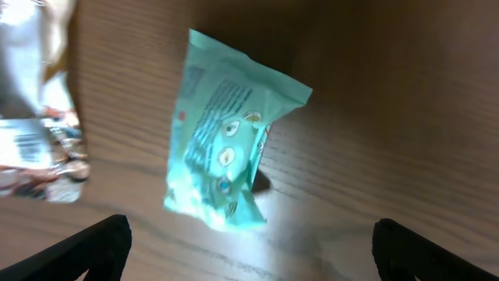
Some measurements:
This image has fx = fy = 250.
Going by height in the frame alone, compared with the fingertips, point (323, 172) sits higher.
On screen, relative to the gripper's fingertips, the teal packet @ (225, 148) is higher.
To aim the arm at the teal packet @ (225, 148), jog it 1.4 cm to the left and 0.0 cm up.
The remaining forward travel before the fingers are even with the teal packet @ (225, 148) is 6.5 cm.
